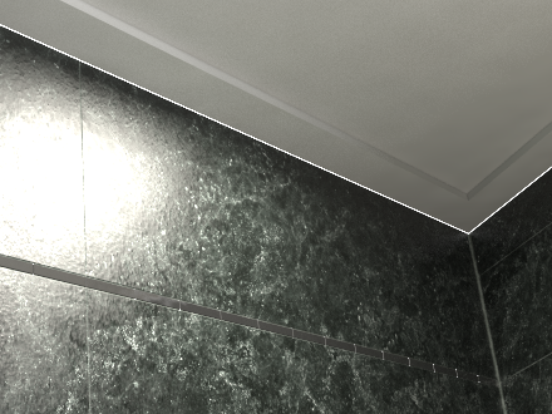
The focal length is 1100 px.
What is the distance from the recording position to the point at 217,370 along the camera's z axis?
290cm

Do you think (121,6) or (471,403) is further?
(471,403)

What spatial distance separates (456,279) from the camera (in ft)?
13.4

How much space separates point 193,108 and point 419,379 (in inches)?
46.7

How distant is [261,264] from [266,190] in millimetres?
262

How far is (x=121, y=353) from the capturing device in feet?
8.76

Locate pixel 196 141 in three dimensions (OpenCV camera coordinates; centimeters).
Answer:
(-22, -19, 317)

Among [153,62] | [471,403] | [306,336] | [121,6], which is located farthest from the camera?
[471,403]

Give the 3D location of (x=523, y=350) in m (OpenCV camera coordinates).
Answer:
(0.89, 0.52, 3.92)

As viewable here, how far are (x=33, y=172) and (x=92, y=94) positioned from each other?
334mm

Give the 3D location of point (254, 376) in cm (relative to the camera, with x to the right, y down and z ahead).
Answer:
(-5, 45, 300)

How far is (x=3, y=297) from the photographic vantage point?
2.47 m

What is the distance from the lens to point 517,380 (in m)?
3.95

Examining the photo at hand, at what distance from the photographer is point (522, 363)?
3920 mm

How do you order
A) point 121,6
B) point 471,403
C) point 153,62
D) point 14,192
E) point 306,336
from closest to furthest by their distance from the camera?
point 14,192 < point 121,6 < point 153,62 < point 306,336 < point 471,403

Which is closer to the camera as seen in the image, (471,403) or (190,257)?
(190,257)

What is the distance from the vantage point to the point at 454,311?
3984mm

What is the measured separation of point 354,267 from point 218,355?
78 cm

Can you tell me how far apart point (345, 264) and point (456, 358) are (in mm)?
634

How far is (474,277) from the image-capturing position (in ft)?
13.8

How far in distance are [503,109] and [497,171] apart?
43cm

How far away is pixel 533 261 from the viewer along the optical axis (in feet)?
12.8
